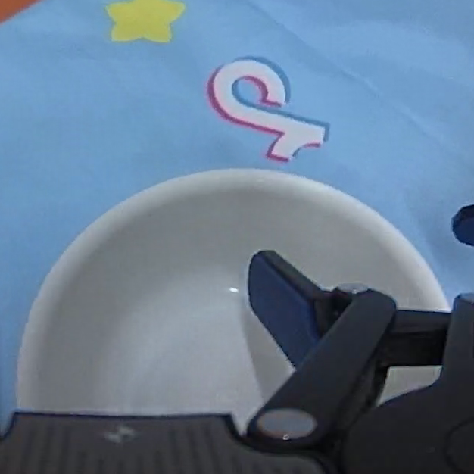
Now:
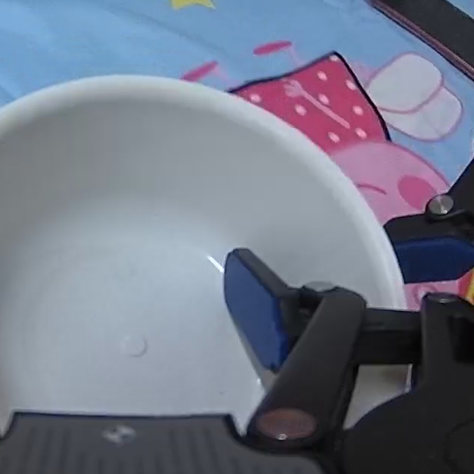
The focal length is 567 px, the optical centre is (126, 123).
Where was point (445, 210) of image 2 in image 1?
on the gripper
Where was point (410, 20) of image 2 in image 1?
out of view
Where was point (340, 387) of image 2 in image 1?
on the gripper
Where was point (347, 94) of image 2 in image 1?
out of view
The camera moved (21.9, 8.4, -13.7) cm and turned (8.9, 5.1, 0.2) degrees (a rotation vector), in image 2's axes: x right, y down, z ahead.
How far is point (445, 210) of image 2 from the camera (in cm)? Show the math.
Same point in image 1: it moves with the camera, so can't triangulate
Estimated depth ≈ 12.4 cm
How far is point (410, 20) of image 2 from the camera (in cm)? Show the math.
Same point in image 1: out of view, so can't triangulate
Estimated depth ≈ 41.2 cm
